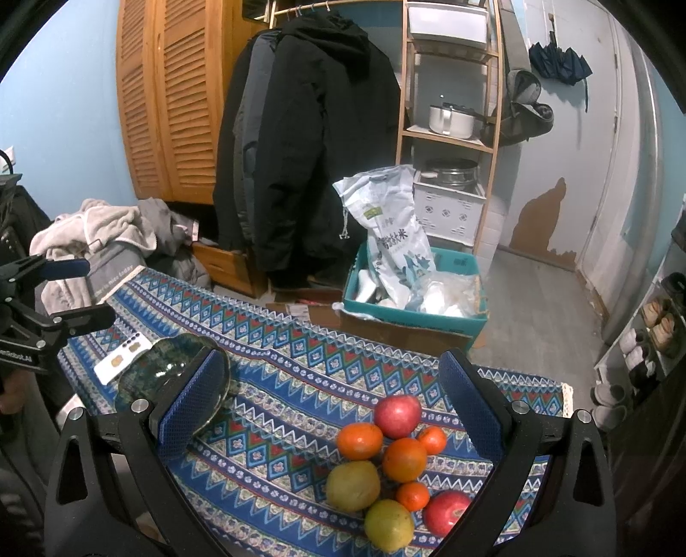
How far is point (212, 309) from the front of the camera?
552 millimetres

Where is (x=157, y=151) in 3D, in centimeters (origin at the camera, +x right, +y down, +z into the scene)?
(-72.5, -52.2, 83.0)

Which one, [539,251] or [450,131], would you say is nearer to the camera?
[450,131]

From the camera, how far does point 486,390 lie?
0.07m

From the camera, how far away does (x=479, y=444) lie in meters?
0.07

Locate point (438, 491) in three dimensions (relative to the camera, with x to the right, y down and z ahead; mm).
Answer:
(155, 310, 266)

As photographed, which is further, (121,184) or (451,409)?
(121,184)

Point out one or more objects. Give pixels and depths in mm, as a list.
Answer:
- white card [122, 362]: 417 mm
- plate [171, 369]: 422 mm
- red apple [397, 416]: 316 mm

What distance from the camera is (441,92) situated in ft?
2.45

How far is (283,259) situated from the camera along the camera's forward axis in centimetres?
75.0

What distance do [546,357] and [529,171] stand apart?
102.1 centimetres

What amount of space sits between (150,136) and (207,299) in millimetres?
828

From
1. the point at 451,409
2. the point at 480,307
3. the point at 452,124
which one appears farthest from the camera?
the point at 452,124

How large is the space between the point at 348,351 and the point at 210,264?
2.848ft

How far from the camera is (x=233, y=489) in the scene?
0.846 feet

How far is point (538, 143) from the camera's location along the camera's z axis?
1.00m

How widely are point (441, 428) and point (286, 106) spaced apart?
29.12 inches

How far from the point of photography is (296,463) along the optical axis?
311 millimetres
